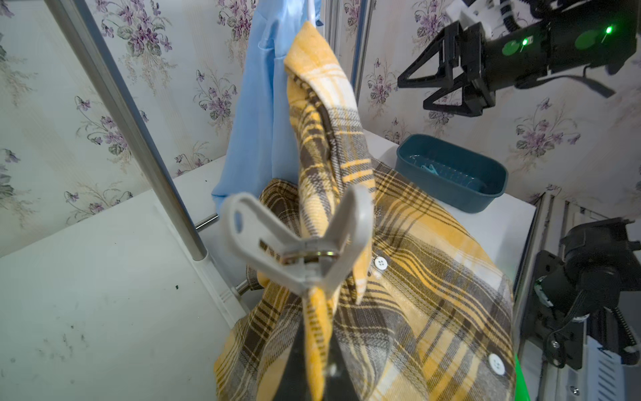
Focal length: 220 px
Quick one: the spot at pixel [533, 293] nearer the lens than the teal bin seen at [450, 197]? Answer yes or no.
Yes.
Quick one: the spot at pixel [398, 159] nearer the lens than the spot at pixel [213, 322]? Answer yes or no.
No.
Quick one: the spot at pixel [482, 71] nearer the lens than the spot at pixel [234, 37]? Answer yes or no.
Yes.
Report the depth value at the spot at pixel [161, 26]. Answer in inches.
Approx. 18.2 in.
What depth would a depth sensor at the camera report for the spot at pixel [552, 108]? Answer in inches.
Approx. 20.2 in.
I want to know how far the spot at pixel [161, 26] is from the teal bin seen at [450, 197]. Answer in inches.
Approx. 28.4 in.
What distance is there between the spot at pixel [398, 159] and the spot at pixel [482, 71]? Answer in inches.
Approx. 11.9 in.
